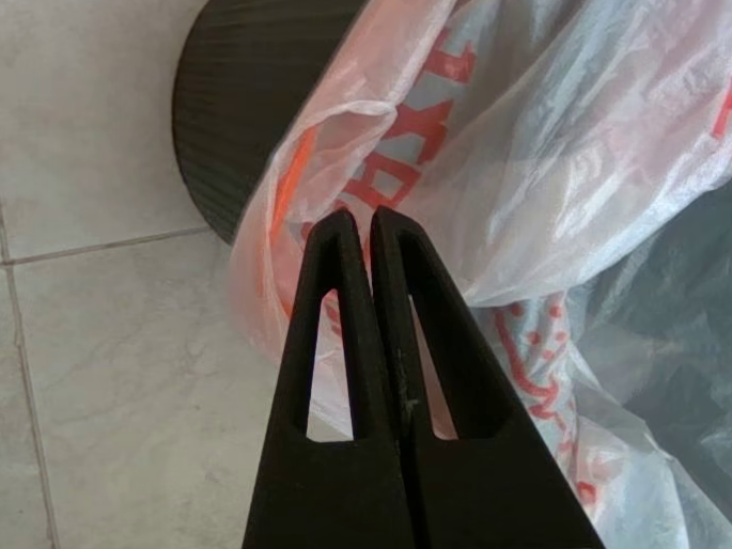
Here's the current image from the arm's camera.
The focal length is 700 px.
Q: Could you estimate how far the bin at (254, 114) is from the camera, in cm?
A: around 27.6 cm
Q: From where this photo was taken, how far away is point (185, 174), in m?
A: around 0.368 m
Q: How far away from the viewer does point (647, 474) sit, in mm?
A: around 218 mm
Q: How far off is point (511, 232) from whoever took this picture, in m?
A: around 0.136 m
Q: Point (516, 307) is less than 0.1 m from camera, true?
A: no
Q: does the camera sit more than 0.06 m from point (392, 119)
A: yes
